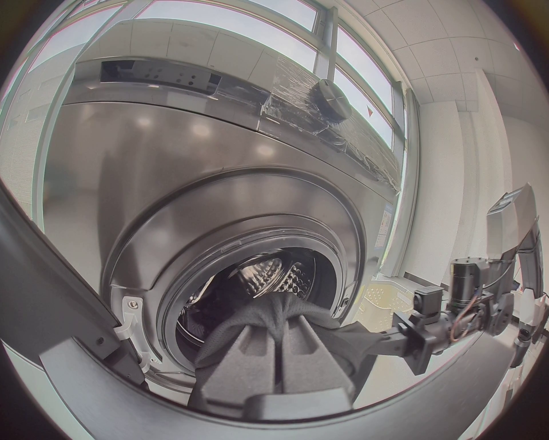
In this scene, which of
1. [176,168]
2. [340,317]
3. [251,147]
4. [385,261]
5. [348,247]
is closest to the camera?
[176,168]

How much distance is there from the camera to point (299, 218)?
184mm

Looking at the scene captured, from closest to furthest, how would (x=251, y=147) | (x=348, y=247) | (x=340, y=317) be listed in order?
(x=251, y=147), (x=348, y=247), (x=340, y=317)

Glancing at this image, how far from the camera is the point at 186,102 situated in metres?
0.09

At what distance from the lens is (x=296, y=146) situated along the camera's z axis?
14.8 centimetres

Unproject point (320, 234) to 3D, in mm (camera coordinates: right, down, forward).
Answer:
(67, 21, 206)

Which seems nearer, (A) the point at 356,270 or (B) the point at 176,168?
(B) the point at 176,168

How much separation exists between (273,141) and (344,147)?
106 mm

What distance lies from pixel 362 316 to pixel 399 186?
0.56m

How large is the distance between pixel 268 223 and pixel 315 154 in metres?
0.10

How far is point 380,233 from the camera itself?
29.9 centimetres

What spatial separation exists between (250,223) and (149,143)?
11.9cm

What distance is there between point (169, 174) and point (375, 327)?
2.660 ft

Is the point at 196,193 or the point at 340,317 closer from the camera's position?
the point at 196,193

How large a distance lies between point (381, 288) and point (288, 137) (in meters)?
1.02

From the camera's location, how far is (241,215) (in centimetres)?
14.8

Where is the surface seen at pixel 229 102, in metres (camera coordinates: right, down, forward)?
(-0.039, -0.103, 0.106)

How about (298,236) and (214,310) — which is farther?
(214,310)

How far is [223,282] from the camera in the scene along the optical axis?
0.45 m

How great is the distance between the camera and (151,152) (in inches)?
3.59

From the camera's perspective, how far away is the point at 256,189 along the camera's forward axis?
14.6 cm

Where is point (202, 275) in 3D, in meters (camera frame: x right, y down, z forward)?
(-0.072, 0.056, 0.136)

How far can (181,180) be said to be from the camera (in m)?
0.11
